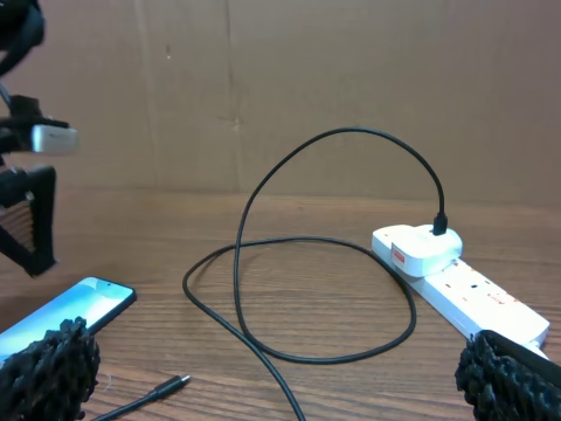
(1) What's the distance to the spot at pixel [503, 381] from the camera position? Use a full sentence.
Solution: The distance from the camera to the spot at pixel [503, 381] comes out to 8.1 cm.
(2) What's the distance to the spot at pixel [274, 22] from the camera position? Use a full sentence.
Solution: The distance from the camera to the spot at pixel [274, 22] comes out to 53.9 cm.
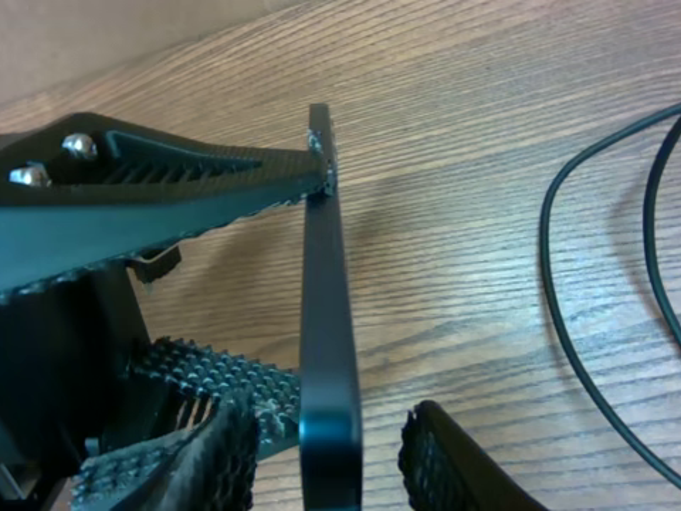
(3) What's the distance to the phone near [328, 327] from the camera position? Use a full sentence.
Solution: The distance from the camera to the phone near [328, 327] comes out to 7.8 cm.
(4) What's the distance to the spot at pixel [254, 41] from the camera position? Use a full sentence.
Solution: The distance from the camera to the spot at pixel [254, 41] comes out to 36.1 cm.
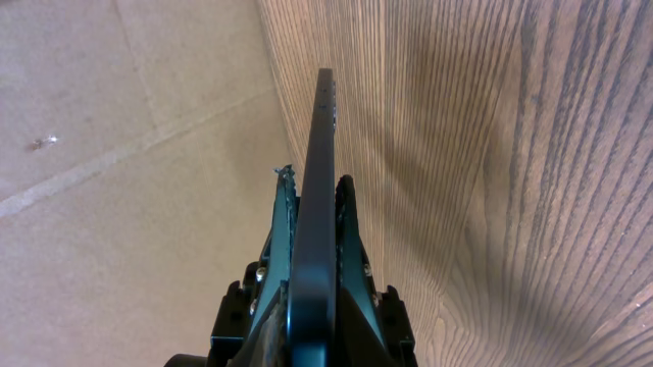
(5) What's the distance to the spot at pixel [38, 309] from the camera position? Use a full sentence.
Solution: The distance from the camera to the spot at pixel [38, 309] comes out to 31.9 cm.
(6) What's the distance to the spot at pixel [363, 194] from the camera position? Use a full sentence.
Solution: The distance from the camera to the spot at pixel [363, 194] comes out to 39.9 cm.
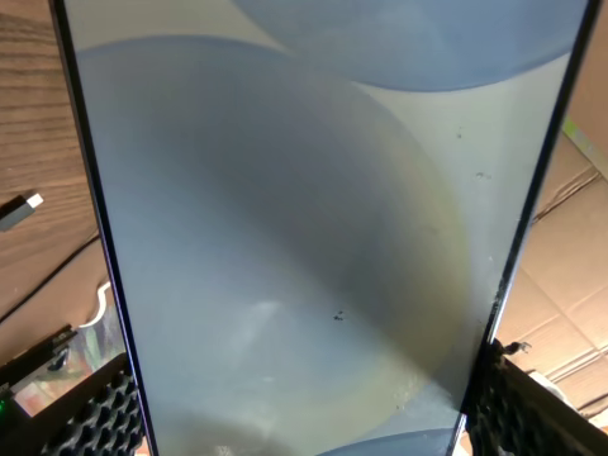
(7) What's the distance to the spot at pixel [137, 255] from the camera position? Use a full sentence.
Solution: The distance from the camera to the spot at pixel [137, 255] comes out to 7.0 cm.
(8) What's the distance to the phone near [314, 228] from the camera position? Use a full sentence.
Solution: The distance from the camera to the phone near [314, 228] comes out to 7.0 cm.
